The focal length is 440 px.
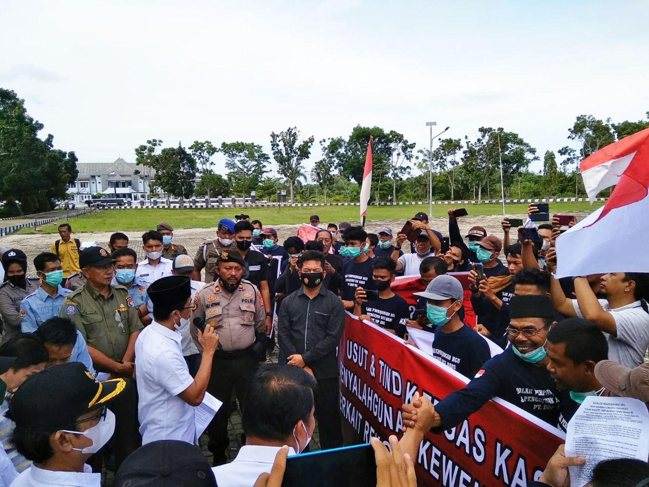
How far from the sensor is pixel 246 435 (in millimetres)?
1962

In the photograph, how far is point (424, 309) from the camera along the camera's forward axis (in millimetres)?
4332

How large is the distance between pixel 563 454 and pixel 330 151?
70927mm

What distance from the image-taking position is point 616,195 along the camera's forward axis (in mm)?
2568

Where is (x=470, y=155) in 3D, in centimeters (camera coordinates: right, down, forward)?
(2141, -1292, 6456)

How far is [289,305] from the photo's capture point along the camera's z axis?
407 centimetres

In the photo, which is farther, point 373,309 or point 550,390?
point 373,309

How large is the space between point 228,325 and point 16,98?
169ft

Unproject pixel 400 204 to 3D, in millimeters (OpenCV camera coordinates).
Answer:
(11184, -5685, 64438)

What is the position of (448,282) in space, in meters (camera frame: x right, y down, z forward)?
(0.98, 0.31, 3.47)

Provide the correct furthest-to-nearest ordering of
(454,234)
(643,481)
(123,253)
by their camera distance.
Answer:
(454,234)
(123,253)
(643,481)

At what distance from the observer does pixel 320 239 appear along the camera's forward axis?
7.02 m

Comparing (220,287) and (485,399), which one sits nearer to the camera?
(485,399)

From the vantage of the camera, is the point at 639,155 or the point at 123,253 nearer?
the point at 639,155

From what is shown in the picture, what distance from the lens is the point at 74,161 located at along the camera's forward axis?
60.4 meters

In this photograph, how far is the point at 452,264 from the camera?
5801 mm

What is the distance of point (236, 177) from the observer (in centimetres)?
7244

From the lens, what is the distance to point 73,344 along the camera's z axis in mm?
3084

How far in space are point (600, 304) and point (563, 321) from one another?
3.90 ft

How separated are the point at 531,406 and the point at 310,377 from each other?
1348mm

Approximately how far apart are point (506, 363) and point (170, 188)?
6232 centimetres

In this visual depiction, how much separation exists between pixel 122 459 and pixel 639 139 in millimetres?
4654

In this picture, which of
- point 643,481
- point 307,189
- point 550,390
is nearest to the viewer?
point 643,481
